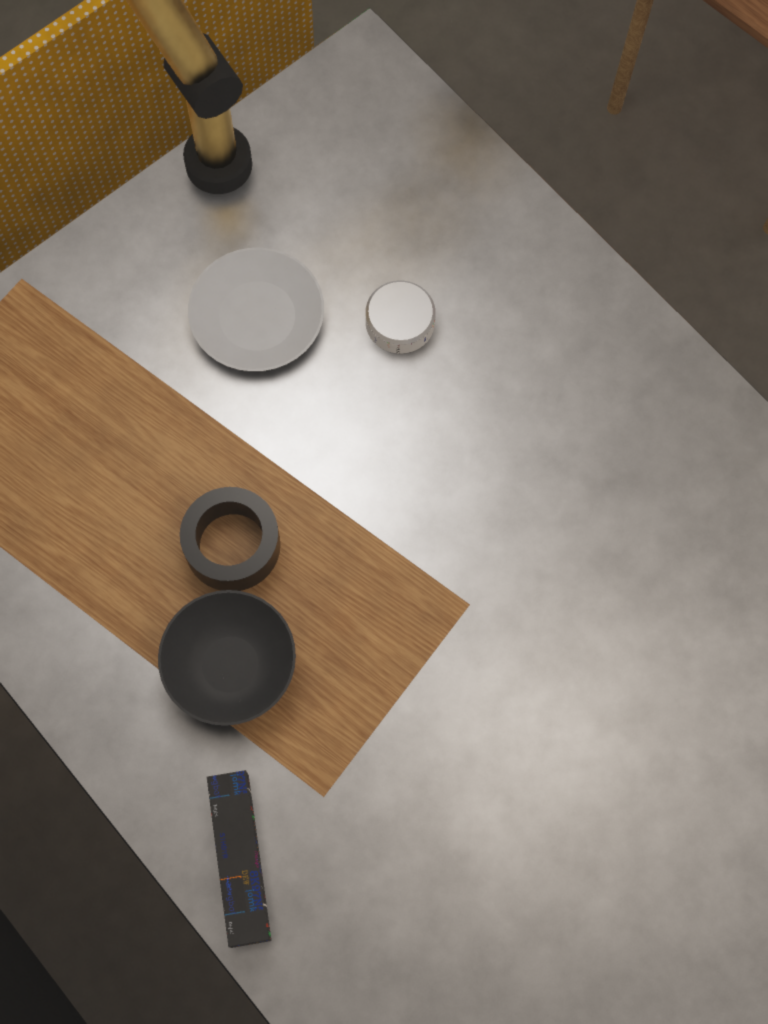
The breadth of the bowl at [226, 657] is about 0.15 m.
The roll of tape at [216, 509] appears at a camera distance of 1.65 m.
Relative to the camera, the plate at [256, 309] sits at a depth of 1.76 m.
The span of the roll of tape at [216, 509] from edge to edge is 0.11 m.
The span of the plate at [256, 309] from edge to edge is 0.16 m.
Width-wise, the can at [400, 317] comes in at 0.08 m.
